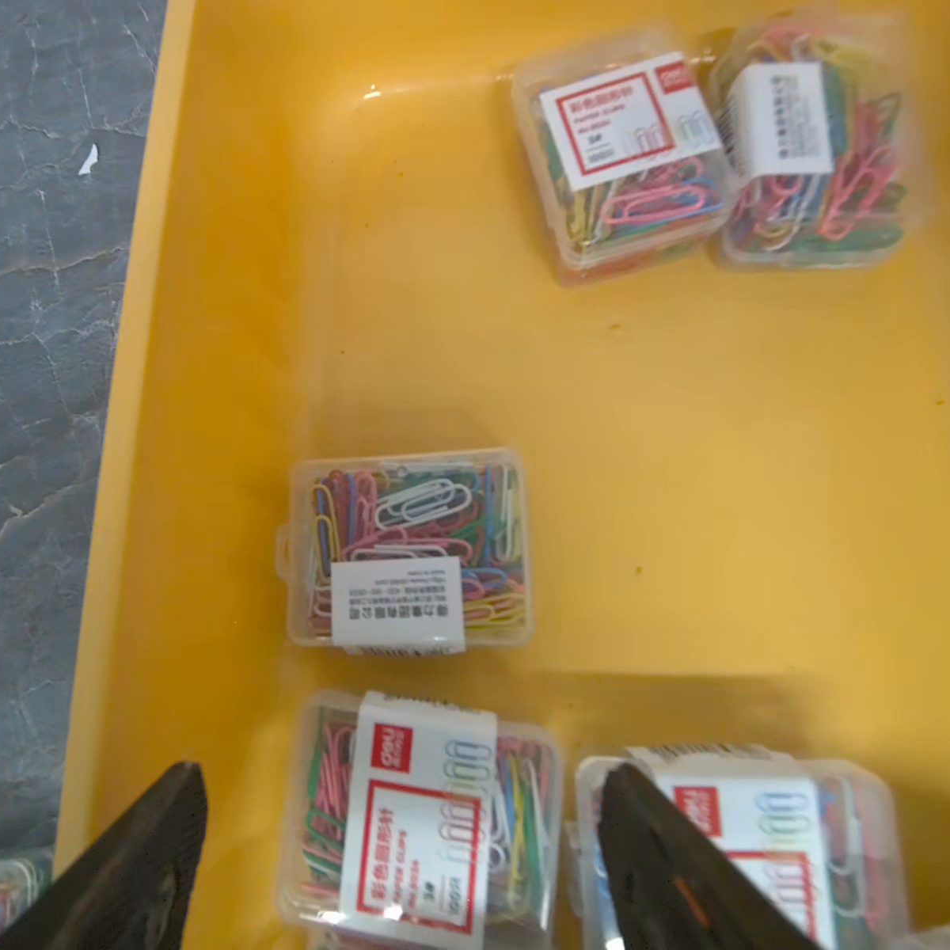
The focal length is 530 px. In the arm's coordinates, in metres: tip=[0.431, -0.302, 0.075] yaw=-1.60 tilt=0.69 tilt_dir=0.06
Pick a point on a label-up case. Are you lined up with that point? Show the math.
Label-up case: pixel (423, 822)
Spot straight below the gripper: (417, 728)
Gap right in the picture ~ 0.001 m
Gap up in the picture ~ -0.020 m
Picture right, in the arm's axes = (cos(yaw), sin(yaw)) = (cos(-1.60), sin(-1.60)) = (-0.029, -1.000)
Picture up, in the arm's axes = (-sin(yaw), cos(yaw)) = (1.000, -0.029)
Move = gap right * picture right + gap up * picture up = 0.001 * (-0.029, -1.000) + (-0.020) * (1.000, -0.029) = (-0.020, 0.000) m
Goal = tip + move = (0.431, -0.302) + (-0.020, 0.000) = (0.411, -0.302) m
Distance to move = sqrt((-0.020)**2 + 0.000**2) = 0.02000 m
Lined up (within 0.02 m)? 0.02000 >= 0.02, so no
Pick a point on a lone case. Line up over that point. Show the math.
Lone case: pixel (410, 551)
Spot straight below the gripper: (417, 728)
Gap right in the picture ~ -0.002 m
Gap up in the picture ~ 0.043 m
Picture right, in the arm's axes = (cos(yaw), sin(yaw)) = (cos(-1.60), sin(-1.60)) = (-0.029, -1.000)
Picture up, in the arm's axes = (-sin(yaw), cos(yaw)) = (1.000, -0.029)
Move = gap right * picture right + gap up * picture up = -0.002 * (-0.029, -1.000) + 0.043 * (1.000, -0.029) = (0.043, 0.001) m
Goal = tip + move = (0.431, -0.302) + (0.043, 0.001) = (0.474, -0.301) m
Distance to move = sqrt(0.043**2 + 0.001**2) = 0.043 m
Lined up before the move (within 0.02 m)? 0.043 >= 0.02, so no
